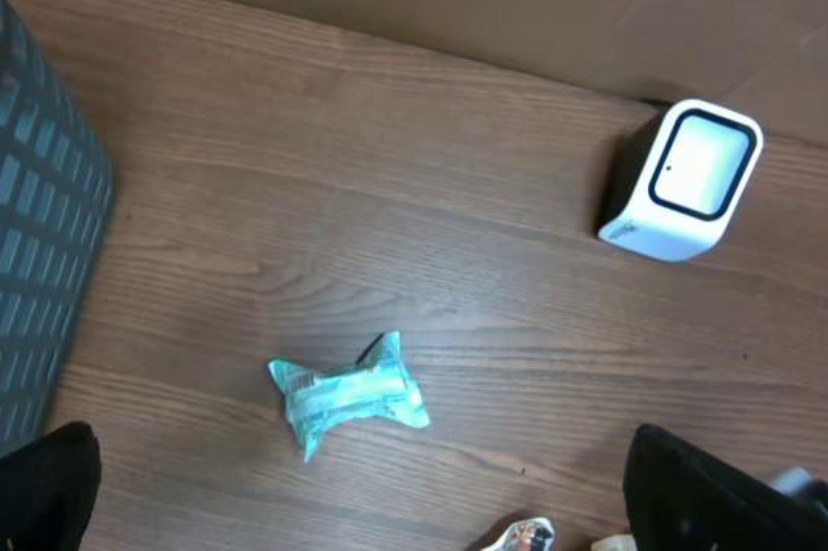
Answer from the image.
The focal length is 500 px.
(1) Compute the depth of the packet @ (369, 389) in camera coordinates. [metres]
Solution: 0.408
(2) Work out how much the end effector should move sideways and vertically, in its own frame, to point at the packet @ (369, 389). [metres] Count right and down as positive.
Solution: (0.011, 0.190)
